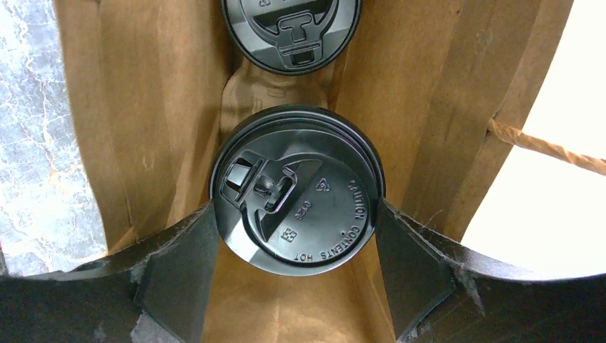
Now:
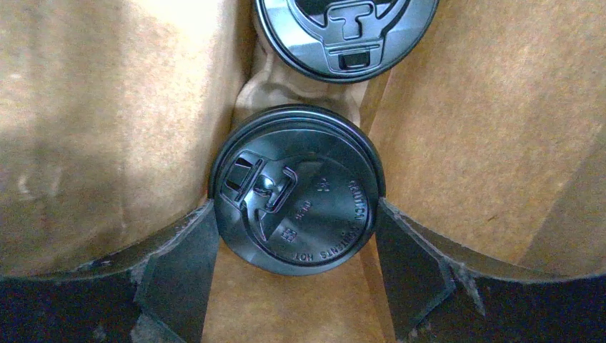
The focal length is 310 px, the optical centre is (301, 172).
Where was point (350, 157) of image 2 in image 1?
moved
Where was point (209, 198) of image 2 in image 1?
on the gripper
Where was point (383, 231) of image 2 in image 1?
on the gripper
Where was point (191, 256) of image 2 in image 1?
on the gripper
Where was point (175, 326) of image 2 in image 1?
on the gripper
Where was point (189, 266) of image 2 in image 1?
on the gripper
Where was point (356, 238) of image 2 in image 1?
moved
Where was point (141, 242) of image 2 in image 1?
on the gripper
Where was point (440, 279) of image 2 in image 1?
on the gripper
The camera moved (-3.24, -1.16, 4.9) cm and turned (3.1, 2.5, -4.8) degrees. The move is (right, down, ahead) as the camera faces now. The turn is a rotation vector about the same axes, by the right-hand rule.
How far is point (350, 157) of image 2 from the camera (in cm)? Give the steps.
In image 1: it moved, so can't triangulate
Estimated depth ≈ 13.6 cm
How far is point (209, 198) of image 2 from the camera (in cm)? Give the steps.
In image 1: it moves with the camera, so can't triangulate
Estimated depth ≈ 14.2 cm
